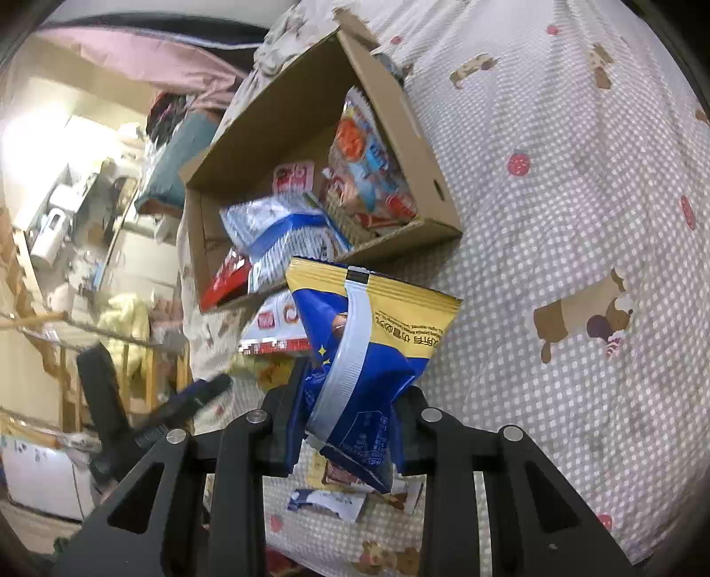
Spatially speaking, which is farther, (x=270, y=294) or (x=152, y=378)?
(x=152, y=378)

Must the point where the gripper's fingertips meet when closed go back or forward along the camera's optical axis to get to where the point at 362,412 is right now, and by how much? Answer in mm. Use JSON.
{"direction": "back", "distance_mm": 40}

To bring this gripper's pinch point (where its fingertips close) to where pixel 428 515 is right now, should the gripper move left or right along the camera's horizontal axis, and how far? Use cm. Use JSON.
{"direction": "right", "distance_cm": 1.8}

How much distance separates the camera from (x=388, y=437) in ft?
0.29

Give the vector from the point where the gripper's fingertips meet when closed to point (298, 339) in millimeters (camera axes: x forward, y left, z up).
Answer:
(62, 33, 5)

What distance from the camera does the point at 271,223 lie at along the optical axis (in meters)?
0.23

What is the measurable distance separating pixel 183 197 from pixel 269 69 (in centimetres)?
63.5

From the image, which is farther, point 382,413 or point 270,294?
point 270,294

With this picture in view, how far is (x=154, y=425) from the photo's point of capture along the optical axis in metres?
0.15

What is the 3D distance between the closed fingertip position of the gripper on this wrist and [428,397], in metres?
0.09

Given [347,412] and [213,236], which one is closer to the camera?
[347,412]

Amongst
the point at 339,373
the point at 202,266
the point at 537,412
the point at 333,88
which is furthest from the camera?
the point at 202,266

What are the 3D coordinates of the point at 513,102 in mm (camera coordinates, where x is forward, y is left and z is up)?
(169, -157, 179)

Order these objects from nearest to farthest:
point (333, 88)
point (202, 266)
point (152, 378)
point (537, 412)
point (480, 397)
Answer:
point (537, 412) → point (480, 397) → point (333, 88) → point (202, 266) → point (152, 378)

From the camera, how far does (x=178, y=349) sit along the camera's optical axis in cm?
145.4

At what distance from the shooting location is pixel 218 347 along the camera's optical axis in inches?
15.71

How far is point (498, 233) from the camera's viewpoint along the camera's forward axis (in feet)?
0.56

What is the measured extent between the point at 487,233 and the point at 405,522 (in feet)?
0.75

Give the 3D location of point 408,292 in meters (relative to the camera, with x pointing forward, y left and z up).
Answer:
(0.096, -0.023, 0.001)

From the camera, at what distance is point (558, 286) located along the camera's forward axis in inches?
5.24

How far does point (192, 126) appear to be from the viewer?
63.9 centimetres

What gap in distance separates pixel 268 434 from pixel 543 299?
0.549 feet

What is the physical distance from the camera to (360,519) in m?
0.17

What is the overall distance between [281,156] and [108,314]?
7.809ft

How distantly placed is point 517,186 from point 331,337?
0.598 ft

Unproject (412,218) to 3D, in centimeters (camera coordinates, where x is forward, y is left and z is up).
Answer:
(18.5, -4.9, 5.5)

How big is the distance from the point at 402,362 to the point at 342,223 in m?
0.20
